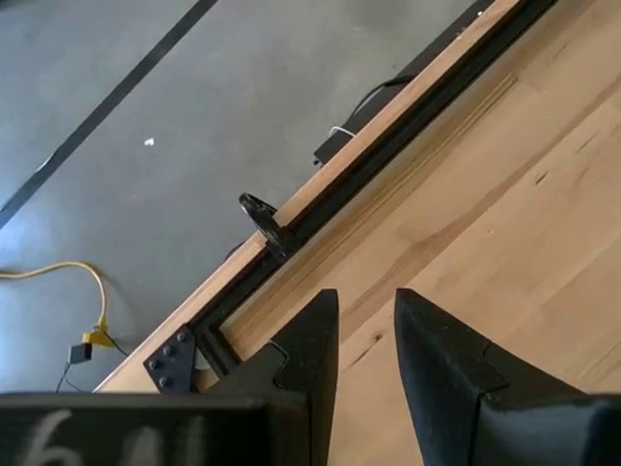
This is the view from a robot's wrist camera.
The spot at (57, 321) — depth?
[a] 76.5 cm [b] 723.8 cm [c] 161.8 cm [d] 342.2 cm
c
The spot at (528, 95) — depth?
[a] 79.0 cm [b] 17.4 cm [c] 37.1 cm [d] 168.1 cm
c
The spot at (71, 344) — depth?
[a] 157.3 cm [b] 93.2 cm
a
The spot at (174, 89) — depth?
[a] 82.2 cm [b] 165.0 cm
b
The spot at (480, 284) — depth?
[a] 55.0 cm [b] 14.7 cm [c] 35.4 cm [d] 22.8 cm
c
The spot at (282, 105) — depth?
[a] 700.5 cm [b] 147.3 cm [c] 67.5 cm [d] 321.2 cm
b
